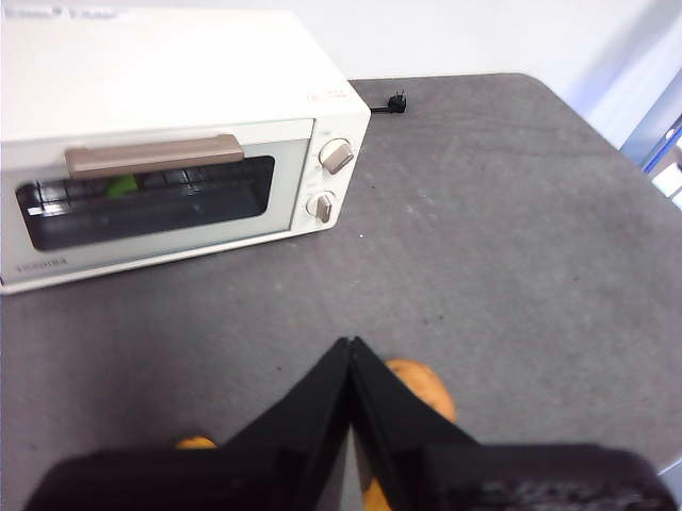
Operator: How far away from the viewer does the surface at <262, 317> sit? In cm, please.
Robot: The camera is 54.2 cm from the surface at <262, 317>.
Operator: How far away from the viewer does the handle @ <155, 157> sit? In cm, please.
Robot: The camera is 38.6 cm from the handle @ <155, 157>.
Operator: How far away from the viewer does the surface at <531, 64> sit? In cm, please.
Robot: The camera is 113.3 cm from the surface at <531, 64>.
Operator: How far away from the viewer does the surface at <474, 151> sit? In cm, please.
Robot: The camera is 87.0 cm from the surface at <474, 151>.
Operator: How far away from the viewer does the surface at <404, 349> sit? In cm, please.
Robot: The camera is 56.2 cm from the surface at <404, 349>.
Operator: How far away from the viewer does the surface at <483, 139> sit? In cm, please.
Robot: The camera is 90.1 cm from the surface at <483, 139>.
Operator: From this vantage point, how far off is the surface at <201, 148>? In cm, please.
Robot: About 40.7 cm.
